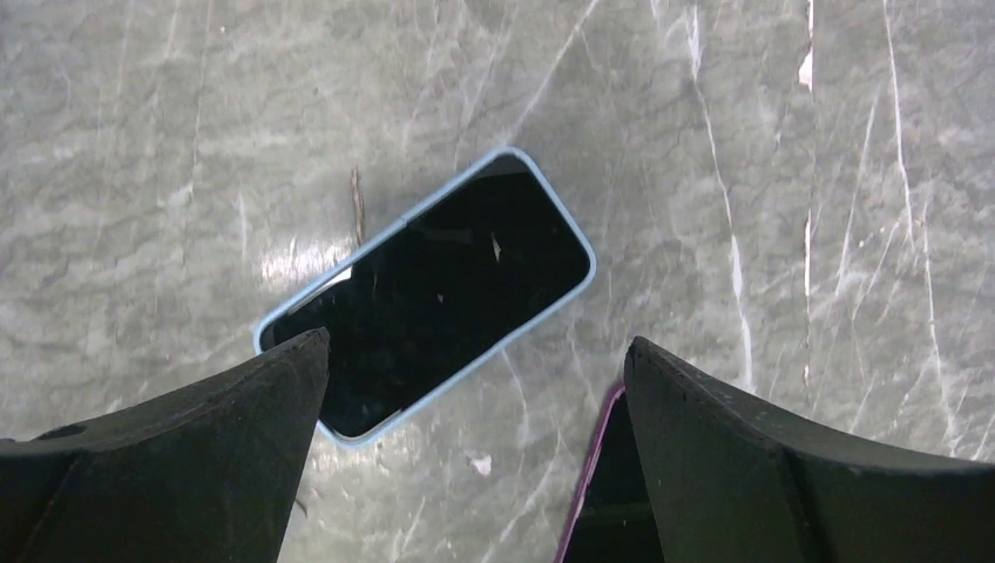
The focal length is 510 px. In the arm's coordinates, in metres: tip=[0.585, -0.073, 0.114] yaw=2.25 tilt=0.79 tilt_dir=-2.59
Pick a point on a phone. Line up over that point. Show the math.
Phone: at (428, 310)
Going straight down, the gripper lands at: (458, 303)
Gap right in the image ≈ -0.014 m
Gap up in the image ≈ -0.003 m
Image right, in the arm's axes = (cos(yaw), sin(yaw)) = (cos(2.25), sin(2.25)) = (-0.628, 0.778)
Image up, in the arm's axes = (-sin(yaw), cos(yaw)) = (-0.778, -0.628)
Move = gap right * image right + gap up * image up = -0.014 * (-0.628, 0.778) + (-0.003) * (-0.778, -0.628) = (0.011, -0.009) m
Target = tip + move = (0.585, -0.073) + (0.011, -0.009) = (0.596, -0.082) m
Length of the move = sqrt(0.011^2 + (-0.009)^2) = 0.014 m
Lined up before the move (within 0.02 m)? 0.014 < 0.02, so yes
